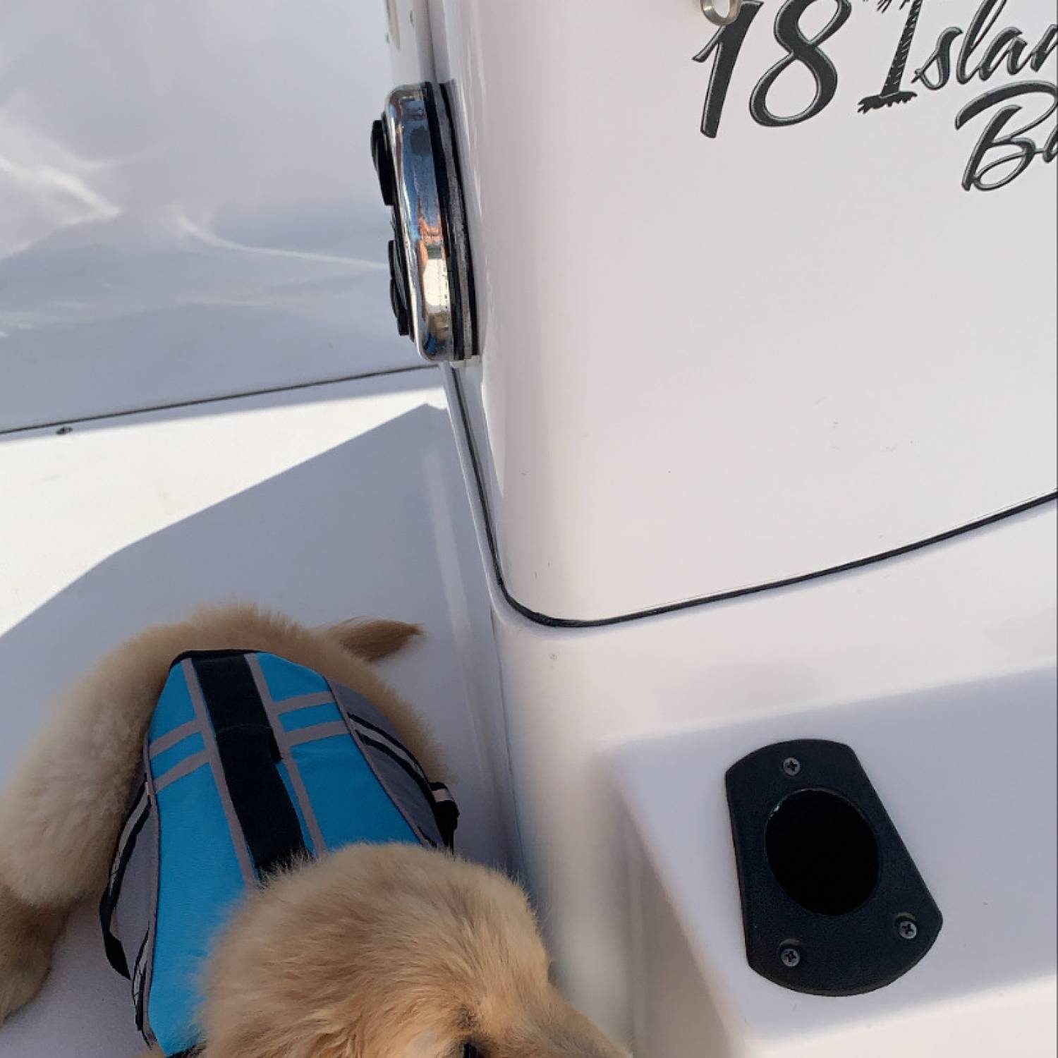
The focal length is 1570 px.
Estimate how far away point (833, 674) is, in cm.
108.9
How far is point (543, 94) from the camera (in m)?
0.871
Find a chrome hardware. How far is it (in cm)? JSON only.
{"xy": [427, 223], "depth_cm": 100.5}
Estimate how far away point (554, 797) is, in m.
1.143
